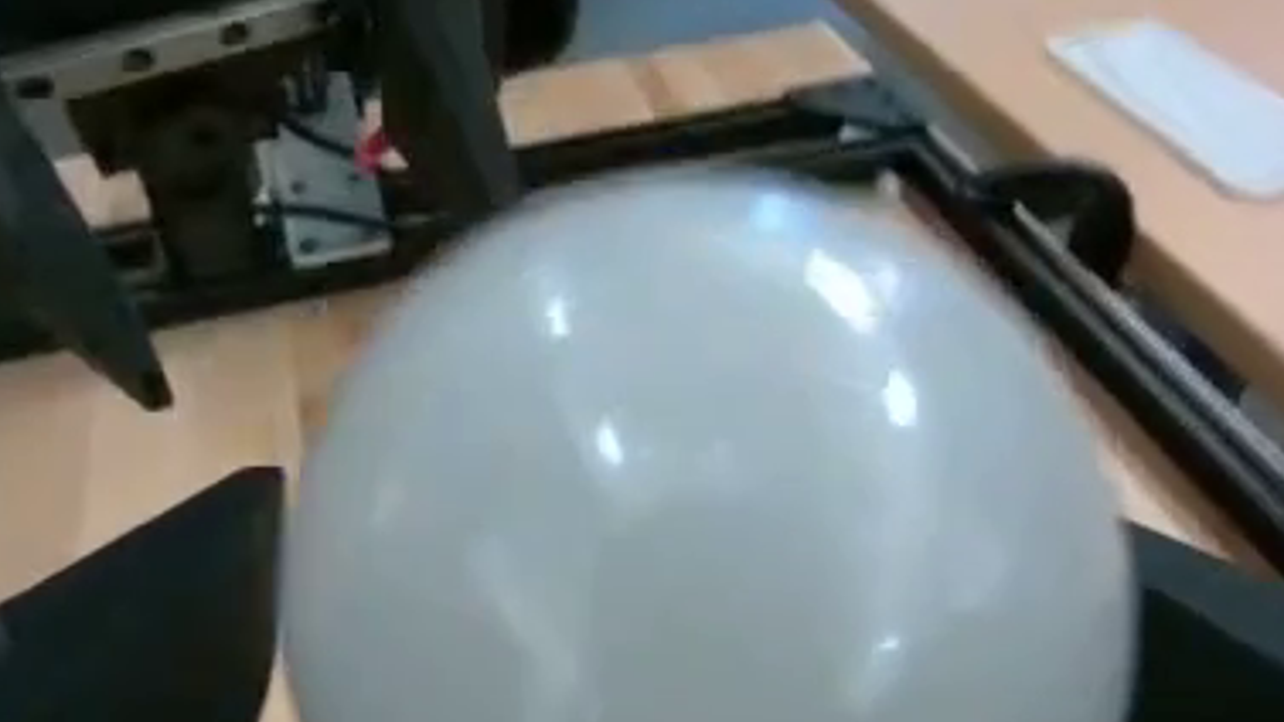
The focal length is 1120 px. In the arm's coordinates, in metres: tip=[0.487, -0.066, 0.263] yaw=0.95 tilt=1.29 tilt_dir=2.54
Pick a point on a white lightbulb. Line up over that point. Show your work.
White lightbulb: pixel (699, 536)
Going straight down, the gripper lands at: (647, 514)
Offset right in the picture ≈ 0.001 m
Offset up in the picture ≈ -0.029 m
Picture right, in the arm's axes = (cos(yaw), sin(yaw)) = (cos(0.95), sin(0.95)) = (0.582, 0.813)
Picture up, in the arm's axes = (-sin(yaw), cos(yaw)) = (-0.813, 0.582)
Move = offset right × picture right + offset up × picture up = 0.001 × (0.582, 0.813) + (-0.029) × (-0.813, 0.582) = (0.024, -0.016) m
Target = tip + move = (0.487, -0.066) + (0.024, -0.016) = (0.511, -0.082) m
Length of the move = √(0.024² + (-0.016)²) = 0.029 m
Lined up already (within 0.02 m)? 0.029 ≥ 0.02, so no
